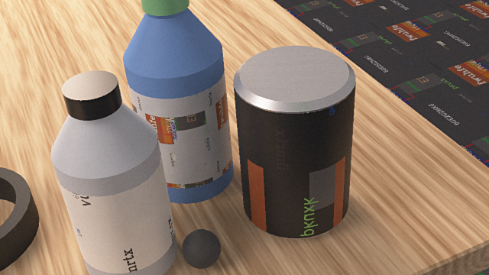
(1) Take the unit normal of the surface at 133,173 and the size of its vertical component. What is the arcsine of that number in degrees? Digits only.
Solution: 1
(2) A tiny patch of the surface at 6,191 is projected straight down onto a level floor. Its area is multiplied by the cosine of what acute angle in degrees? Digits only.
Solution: 90
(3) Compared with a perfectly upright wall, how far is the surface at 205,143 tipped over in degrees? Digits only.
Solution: 0
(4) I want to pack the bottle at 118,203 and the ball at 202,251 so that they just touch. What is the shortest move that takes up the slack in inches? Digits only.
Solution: 0.3
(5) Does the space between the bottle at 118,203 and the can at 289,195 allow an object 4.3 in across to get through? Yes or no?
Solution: No.
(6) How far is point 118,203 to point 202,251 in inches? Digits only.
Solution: 2.6
